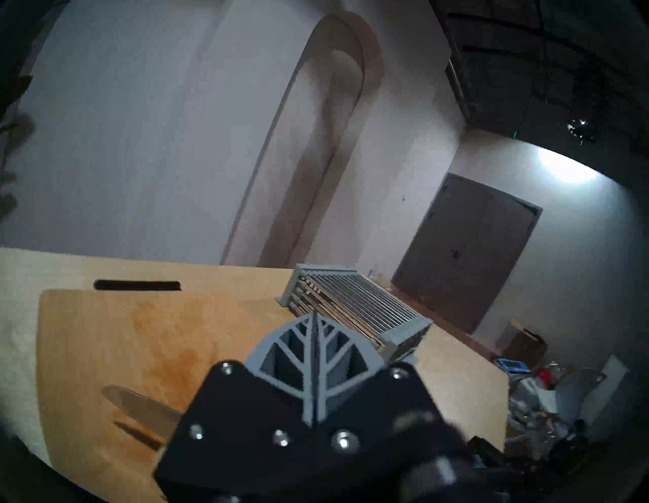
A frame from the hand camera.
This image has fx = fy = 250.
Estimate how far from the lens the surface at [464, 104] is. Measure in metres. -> 3.35 metres
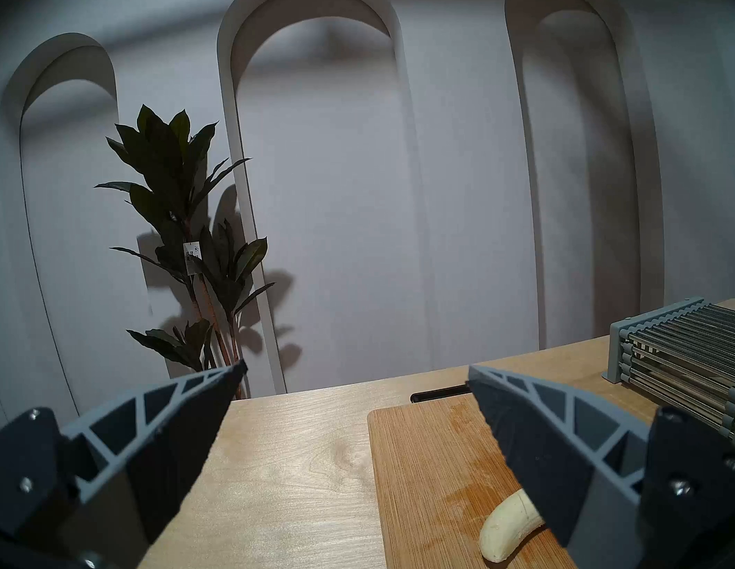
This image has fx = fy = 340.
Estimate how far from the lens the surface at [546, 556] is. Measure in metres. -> 0.22 metres
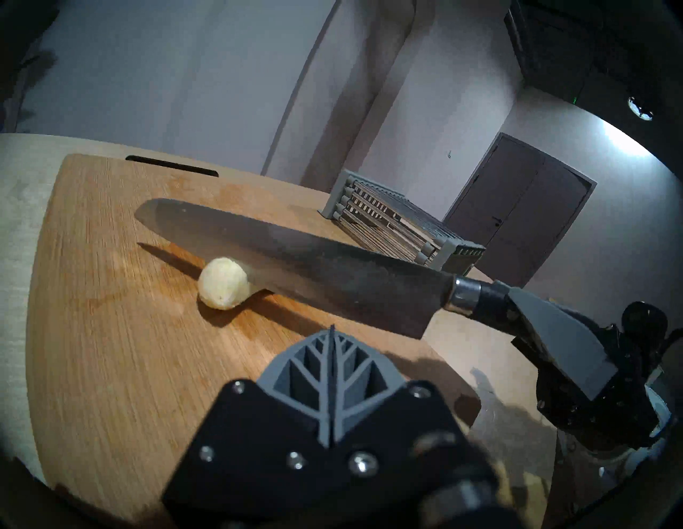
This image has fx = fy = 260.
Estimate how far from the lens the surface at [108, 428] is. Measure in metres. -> 0.07 metres
